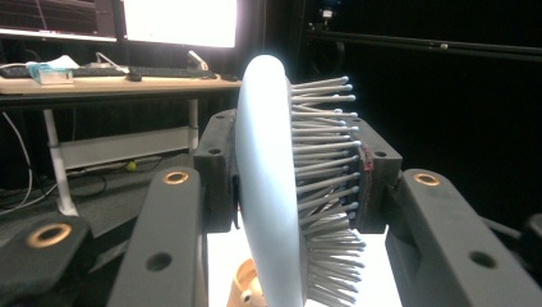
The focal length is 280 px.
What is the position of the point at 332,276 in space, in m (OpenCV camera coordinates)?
(0.022, 0.043, 0.097)

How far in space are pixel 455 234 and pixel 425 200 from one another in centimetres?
1.2

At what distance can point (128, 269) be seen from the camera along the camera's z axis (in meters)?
0.051

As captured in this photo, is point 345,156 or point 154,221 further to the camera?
point 345,156

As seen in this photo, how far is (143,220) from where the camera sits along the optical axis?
0.203ft

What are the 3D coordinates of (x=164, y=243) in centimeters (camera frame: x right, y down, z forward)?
(-2.2, 1.8, 5.6)

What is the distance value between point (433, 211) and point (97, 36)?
1551 millimetres

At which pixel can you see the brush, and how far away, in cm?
[266, 186], 7.8 cm

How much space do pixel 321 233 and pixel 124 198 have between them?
1816 mm

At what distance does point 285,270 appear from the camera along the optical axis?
8.1 cm

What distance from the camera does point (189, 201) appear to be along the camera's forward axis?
68 millimetres

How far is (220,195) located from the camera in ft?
0.271

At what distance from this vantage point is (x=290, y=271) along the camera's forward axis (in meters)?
0.082

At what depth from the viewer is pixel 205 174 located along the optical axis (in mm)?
82

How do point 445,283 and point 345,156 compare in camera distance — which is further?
point 345,156

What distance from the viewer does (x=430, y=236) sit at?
2.42 inches

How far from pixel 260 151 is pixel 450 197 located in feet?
0.170
